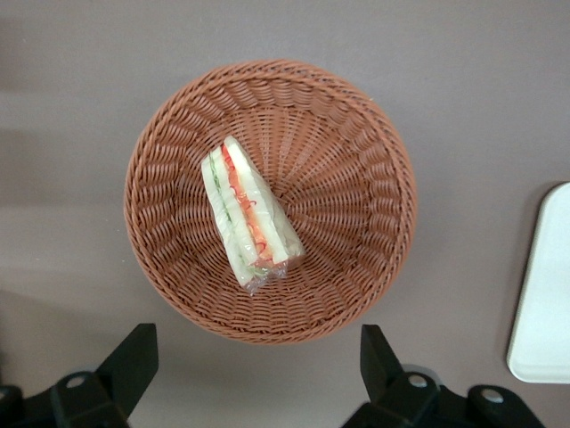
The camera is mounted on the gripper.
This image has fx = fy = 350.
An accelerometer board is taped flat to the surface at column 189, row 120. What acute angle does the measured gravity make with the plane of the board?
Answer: 29 degrees.
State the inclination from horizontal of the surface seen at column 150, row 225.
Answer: 60 degrees.
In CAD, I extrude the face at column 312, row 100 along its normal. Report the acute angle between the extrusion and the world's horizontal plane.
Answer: 24 degrees.
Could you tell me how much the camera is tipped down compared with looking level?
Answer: 76 degrees.
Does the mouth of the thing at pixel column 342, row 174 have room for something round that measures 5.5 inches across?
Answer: Yes.
